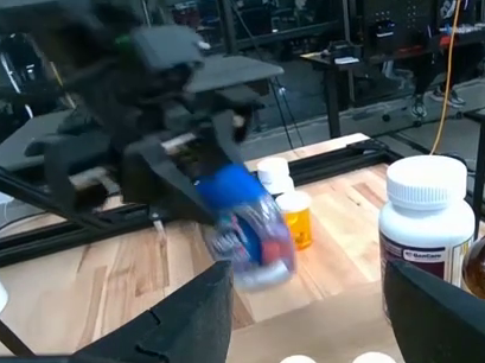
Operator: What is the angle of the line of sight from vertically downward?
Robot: ~65 degrees.
